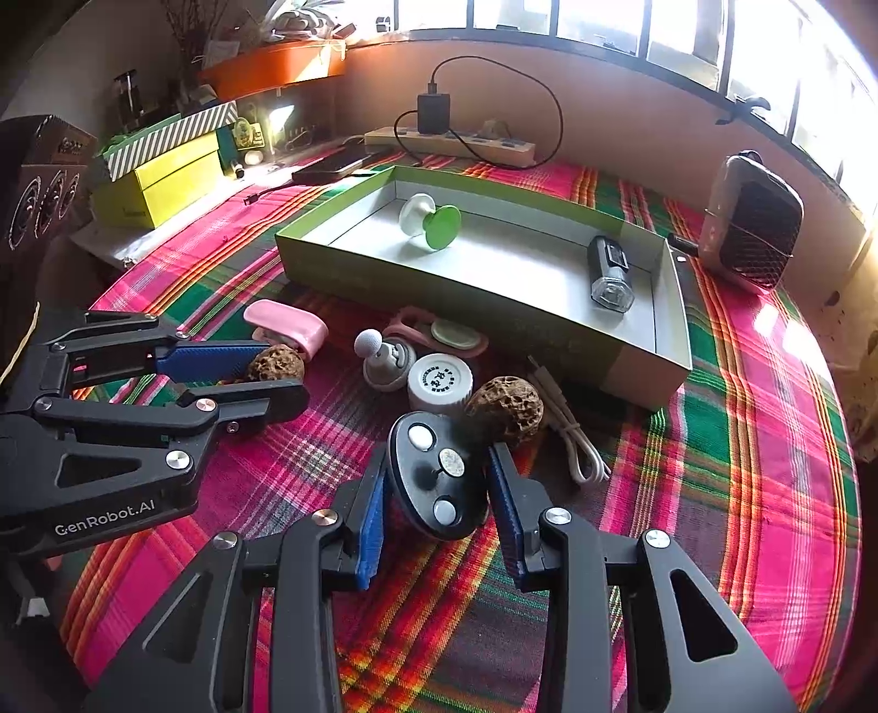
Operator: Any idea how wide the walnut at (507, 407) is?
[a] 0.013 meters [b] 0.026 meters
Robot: [b]
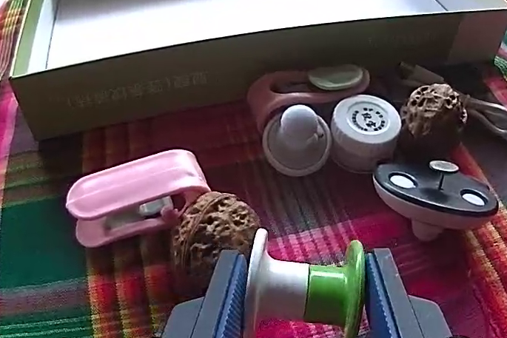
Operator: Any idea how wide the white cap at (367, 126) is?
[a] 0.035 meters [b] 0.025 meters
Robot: [b]
